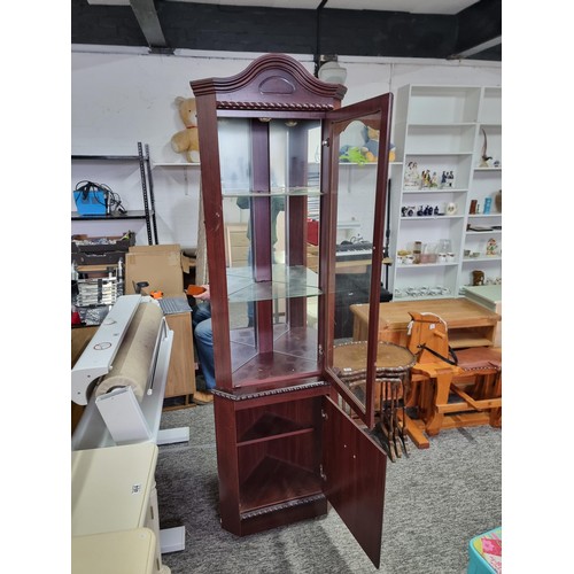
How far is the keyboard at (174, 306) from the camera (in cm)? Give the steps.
Endpoints: (159, 305), (189, 304)
True span: about 20.6 cm
Span in the image = sqrt((189 - 159)^2 + (305 - 304)^2) = 30 px
Focal length: about 400 px
Depth = focal length * true span / span in the image = 400 * 20.6 / 30 = 274.7 cm
